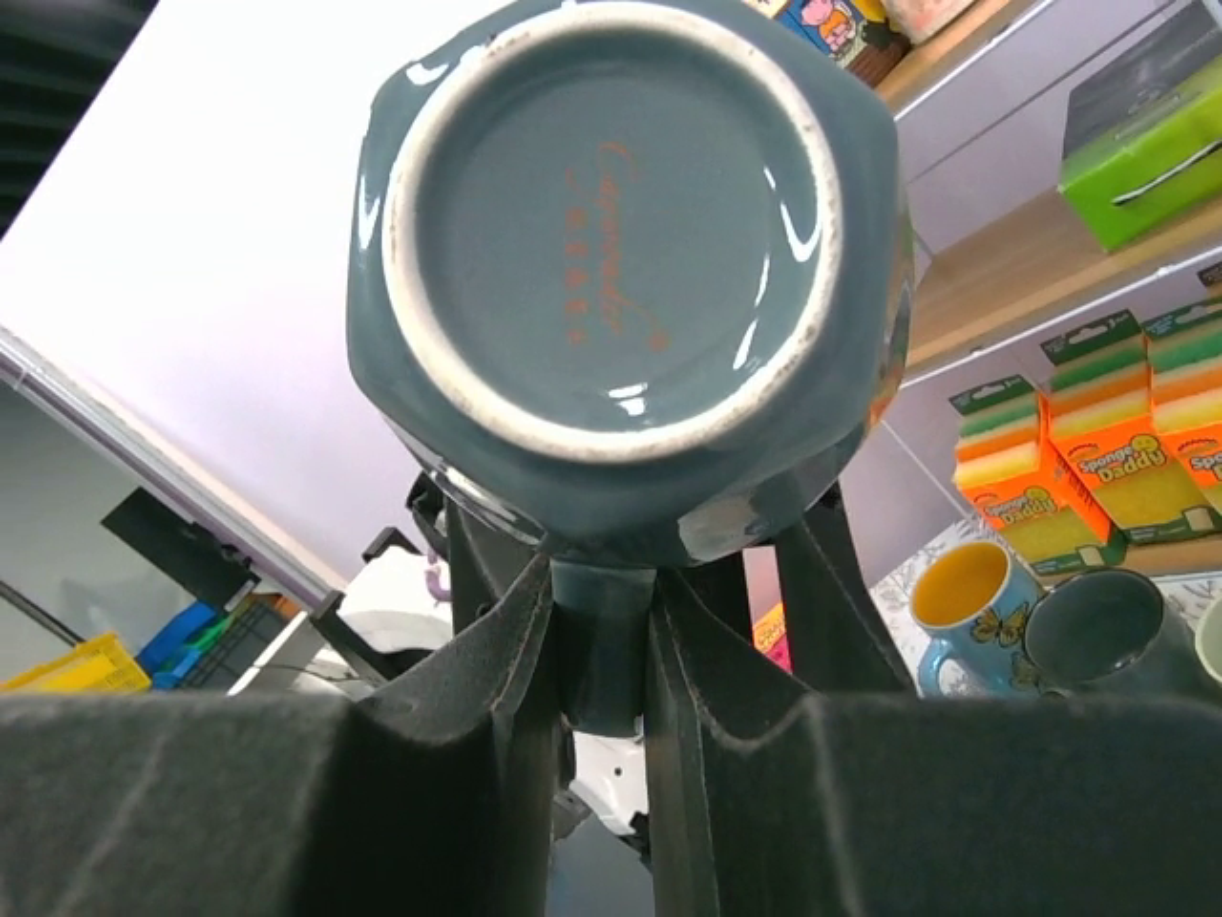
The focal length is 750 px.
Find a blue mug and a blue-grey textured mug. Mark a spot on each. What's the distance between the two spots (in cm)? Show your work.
Blue mug: pixel (974, 600), depth ≈ 56.5 cm
Blue-grey textured mug: pixel (631, 277), depth ≈ 8.6 cm
Difference in the image plane ≈ 29.9 cm
Depth difference = 56.5 - 8.6 = 47.9 cm
Distance = √(difference in the image plane² + depth difference²) = √(29.9² + 47.9²) = 56.5 cm
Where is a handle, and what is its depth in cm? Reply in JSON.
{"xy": [940, 650], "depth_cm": 54.4}
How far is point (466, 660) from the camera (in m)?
0.089
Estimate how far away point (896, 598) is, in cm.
79.8
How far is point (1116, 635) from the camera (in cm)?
49.0
